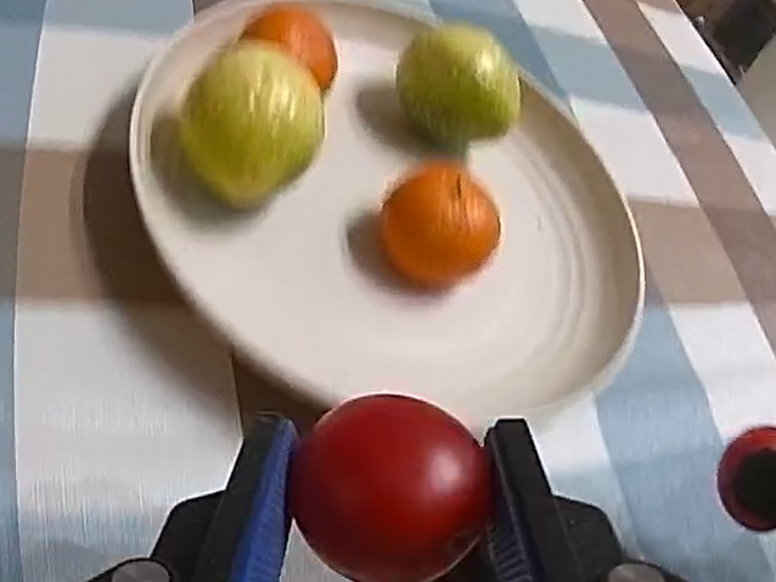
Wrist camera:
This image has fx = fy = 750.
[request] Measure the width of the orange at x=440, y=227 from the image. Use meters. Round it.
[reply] 0.04 m, roughly.
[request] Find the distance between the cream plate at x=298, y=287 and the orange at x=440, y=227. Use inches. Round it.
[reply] About 2 in, straight-line.
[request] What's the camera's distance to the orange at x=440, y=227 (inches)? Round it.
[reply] Close to 10 in.
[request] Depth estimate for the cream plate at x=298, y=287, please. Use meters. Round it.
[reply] It's about 0.24 m away.
